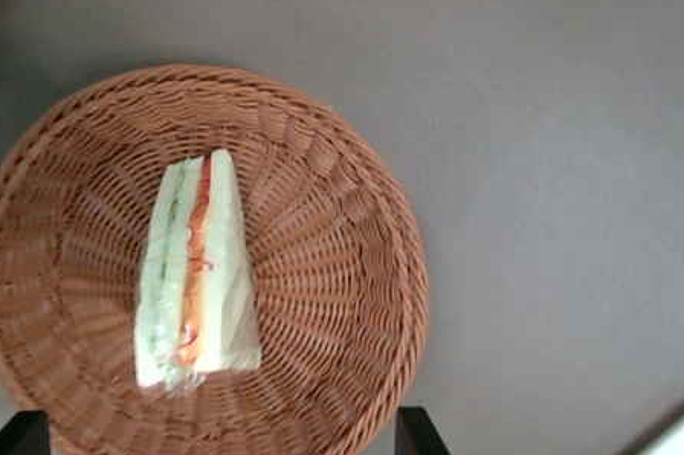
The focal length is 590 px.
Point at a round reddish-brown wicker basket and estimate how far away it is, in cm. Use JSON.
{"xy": [333, 238], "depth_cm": 40.6}
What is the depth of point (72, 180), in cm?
39.9
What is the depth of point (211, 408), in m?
0.435
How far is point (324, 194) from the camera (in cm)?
40.2
